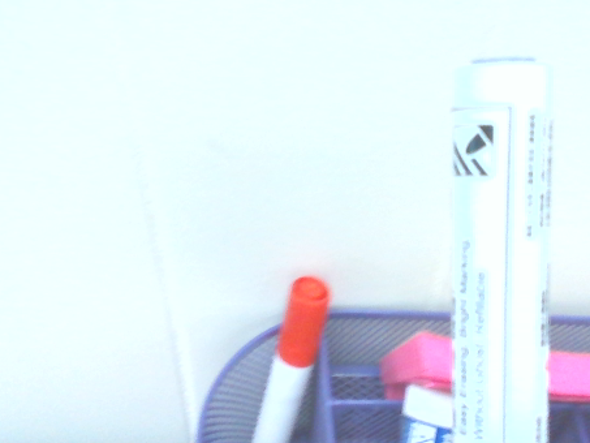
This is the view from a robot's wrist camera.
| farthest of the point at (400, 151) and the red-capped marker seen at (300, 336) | the red-capped marker seen at (300, 336) |
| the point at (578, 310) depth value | 30 centimeters |
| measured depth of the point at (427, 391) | 26 centimeters |
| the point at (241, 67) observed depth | 21 centimeters |
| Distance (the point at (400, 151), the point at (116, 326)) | 13 centimeters |
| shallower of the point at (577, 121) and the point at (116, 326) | the point at (577, 121) |
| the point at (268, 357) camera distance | 30 centimeters |
